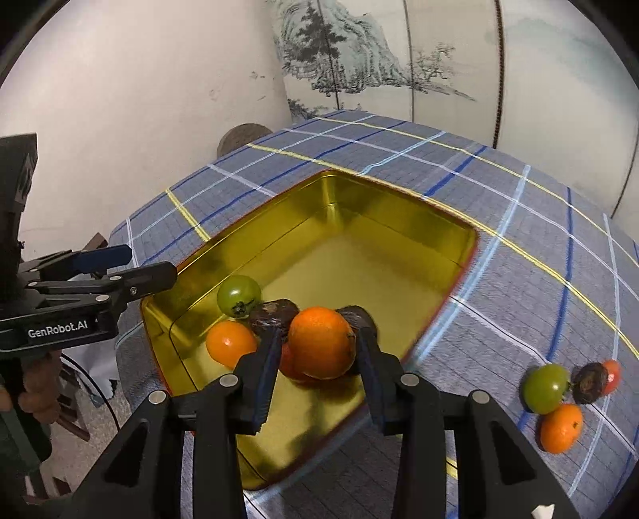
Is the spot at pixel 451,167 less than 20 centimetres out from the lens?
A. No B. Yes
A.
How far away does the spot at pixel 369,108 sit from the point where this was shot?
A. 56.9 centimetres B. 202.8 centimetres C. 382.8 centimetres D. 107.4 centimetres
D.
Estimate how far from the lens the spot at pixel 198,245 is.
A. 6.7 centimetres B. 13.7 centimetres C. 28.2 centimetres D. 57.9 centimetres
C.
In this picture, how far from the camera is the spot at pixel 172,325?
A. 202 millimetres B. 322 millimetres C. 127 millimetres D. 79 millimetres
A.
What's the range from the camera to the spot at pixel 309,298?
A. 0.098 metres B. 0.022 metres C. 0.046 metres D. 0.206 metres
D.
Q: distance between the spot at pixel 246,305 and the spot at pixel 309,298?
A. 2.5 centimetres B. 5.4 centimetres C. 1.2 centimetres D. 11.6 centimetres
B.
